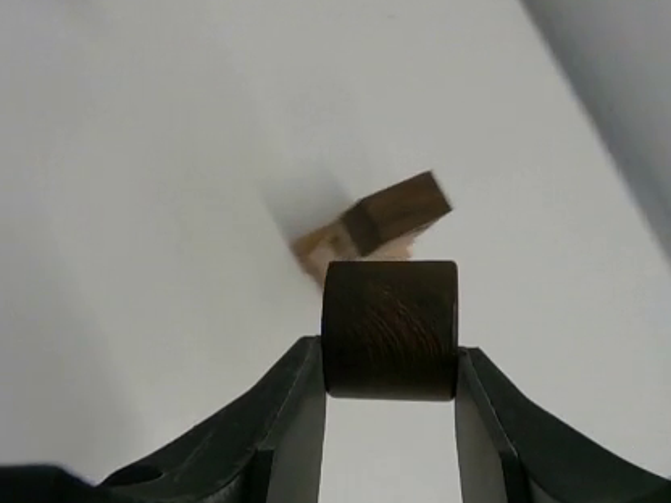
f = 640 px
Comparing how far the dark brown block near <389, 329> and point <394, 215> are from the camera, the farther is point <394, 215>.
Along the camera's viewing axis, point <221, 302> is 42.4 cm out.
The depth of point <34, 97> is 42.0 cm.
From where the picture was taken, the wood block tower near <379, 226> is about 37.1 cm away.
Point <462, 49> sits 60.8 cm from the camera.
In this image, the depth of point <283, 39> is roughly 51.9 cm.
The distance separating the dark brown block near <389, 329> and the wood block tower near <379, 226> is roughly 23.4 cm.
